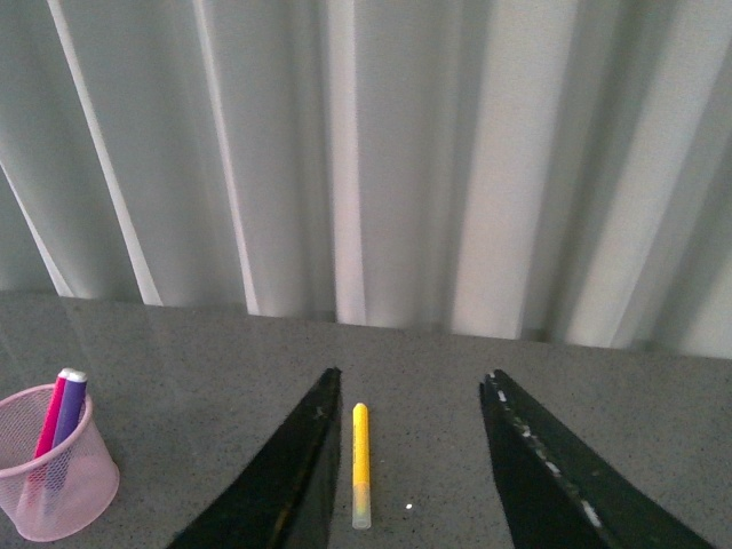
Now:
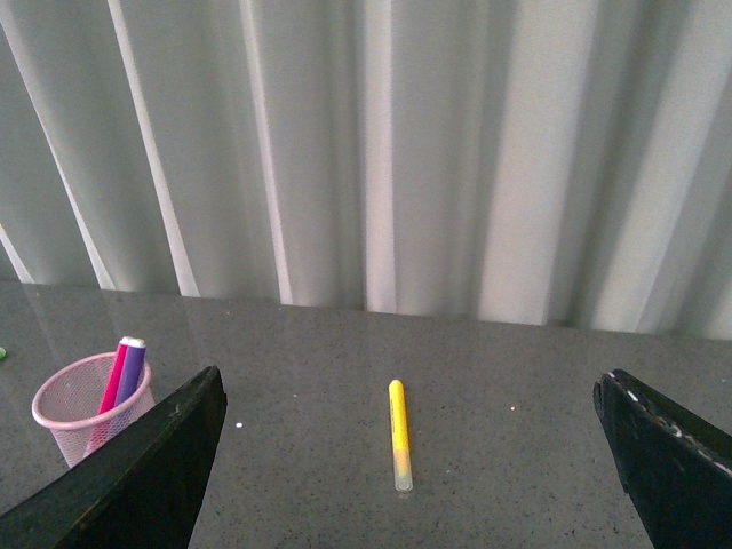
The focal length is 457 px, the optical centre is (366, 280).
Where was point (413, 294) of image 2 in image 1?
[384, 305]
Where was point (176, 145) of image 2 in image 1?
[130, 150]
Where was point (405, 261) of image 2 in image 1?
[375, 273]
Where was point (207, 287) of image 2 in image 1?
[170, 295]
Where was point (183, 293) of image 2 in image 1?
[145, 301]
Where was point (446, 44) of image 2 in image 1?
[415, 47]
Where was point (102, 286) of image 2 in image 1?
[59, 293]
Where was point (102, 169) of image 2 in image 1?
[52, 172]
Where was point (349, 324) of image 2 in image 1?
[317, 337]
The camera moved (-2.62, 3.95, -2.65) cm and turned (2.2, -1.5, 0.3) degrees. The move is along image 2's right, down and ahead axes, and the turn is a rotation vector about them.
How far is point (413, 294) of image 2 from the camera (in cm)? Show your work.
Match in image 1: (384, 305)
Lens distortion: small
Without the rotation = (384, 305) rotated by (-2.2, 1.5, -0.3) degrees = (396, 323)
Disparity in y = 323 - 294 = 29 px
Pixels from centre = 323 - 280 = 43 px
Depth = (focal length · move down - pixels from centre · move ahead) / disparity = (457 · 3.95 - 43 · (-2.65)) / 29 = (1805.15 - (-113.95)) / 29 = 1919.1 / 29 = 66.2 cm
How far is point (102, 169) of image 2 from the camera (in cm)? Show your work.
Match in image 1: (52, 172)
Lens distortion: small
Without the rotation = (52, 172) rotated by (-2.2, 1.5, -0.3) degrees = (71, 194)
Disparity in x = 71 - 102 = -31 px
Pixels from centre = 71 - 366 = -295 px
Depth = (focal length · move right - pixels from centre · move ahead) / disparity = (457 · (-2.62) - (-295) · (-2.65)) / (-31) = (-1197.34 - 781.75) / (-31) = -1979.09 / (-31) = 63.8 cm
